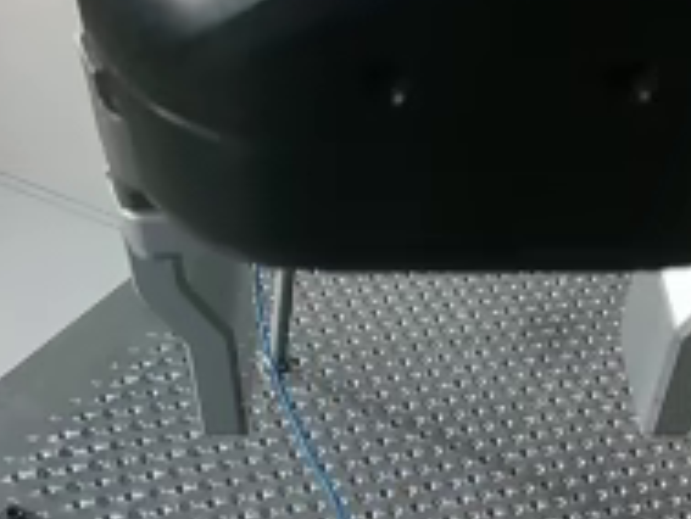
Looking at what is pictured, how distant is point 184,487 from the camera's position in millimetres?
615

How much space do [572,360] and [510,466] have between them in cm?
12.6

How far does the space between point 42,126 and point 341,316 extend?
1.396 m

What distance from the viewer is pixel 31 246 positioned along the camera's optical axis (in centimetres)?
198.8

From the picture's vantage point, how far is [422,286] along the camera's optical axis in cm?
81.3

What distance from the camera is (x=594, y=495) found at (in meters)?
0.651

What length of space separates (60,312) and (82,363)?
1185 millimetres

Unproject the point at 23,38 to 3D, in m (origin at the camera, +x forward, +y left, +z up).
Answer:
(1.959, 0.551, 0.376)

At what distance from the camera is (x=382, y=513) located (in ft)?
2.023

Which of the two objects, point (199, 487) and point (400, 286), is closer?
point (199, 487)

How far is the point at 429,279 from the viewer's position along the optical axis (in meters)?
0.823

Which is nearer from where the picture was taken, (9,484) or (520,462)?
(9,484)

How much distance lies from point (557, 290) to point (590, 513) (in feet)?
0.764

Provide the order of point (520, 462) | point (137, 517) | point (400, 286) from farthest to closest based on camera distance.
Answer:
point (400, 286) > point (520, 462) > point (137, 517)

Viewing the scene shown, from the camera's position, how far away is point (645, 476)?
66.9cm

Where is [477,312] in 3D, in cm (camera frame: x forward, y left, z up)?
(79.5, -9.5, -3.8)

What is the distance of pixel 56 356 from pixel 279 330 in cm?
14.0

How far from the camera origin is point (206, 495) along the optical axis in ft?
2.011

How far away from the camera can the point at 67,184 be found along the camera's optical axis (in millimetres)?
2064

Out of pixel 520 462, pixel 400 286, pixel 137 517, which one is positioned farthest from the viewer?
pixel 400 286

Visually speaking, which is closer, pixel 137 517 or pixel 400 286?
pixel 137 517

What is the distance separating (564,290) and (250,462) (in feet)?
1.012

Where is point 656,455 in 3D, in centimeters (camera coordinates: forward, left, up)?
(68.7, -19.5, -12.3)
